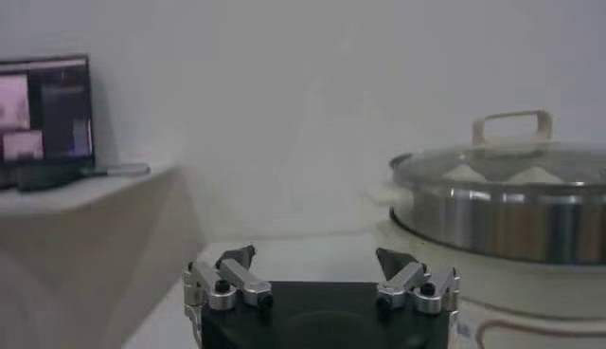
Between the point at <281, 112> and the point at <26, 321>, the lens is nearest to the point at <281, 112>.
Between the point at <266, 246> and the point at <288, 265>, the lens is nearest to the point at <288, 265>.
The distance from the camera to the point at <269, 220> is 30.8 in.
